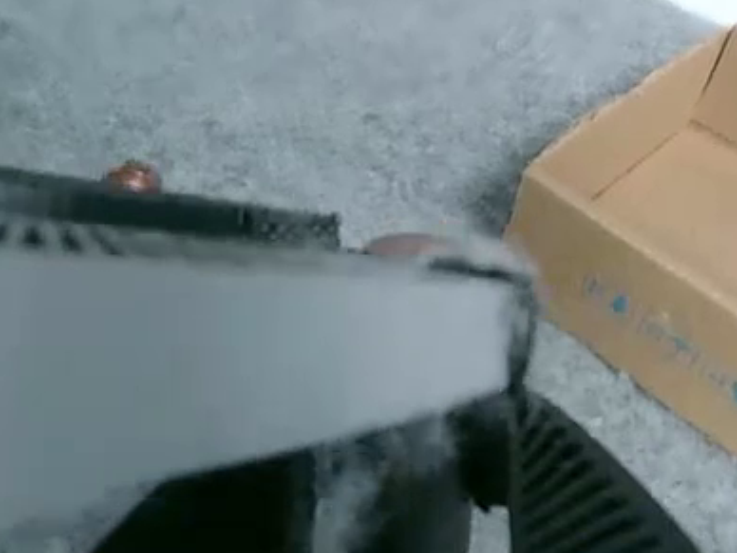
Measured from the camera, point column 264, row 206 is 0.317 m away.
From the lens, point column 527, row 209 is about 0.273 m away.
The depth of point column 354, row 105 is 0.368 m.
Between point column 466, row 430 and point column 354, row 209, the object deeper in the scene is point column 354, row 209.
The straight-line distance between point column 354, row 105 and point column 99, row 523 is 0.203 m.
Along the camera's viewing axis, point column 99, row 523 is 0.231 m out.
In this image, the depth of point column 701, row 149 is roughly 0.371 m.
Measured point to point, point column 354, row 209 and point column 527, row 209 are 0.074 m apart.
